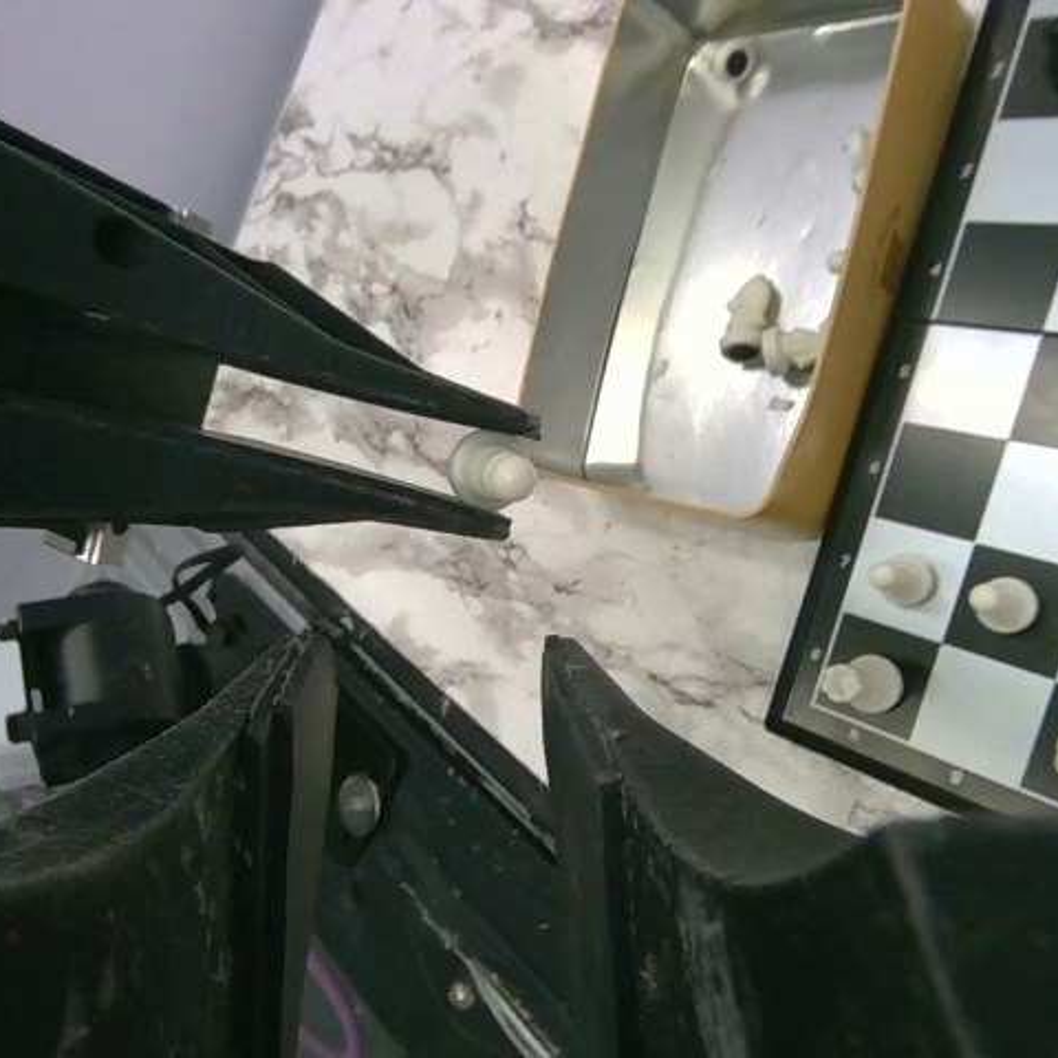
Side to side, the width of the pawn near x=492, y=468 is about 0.016 meters.
The tan box near x=851, y=287 lies at roughly 0.288 meters from the camera.
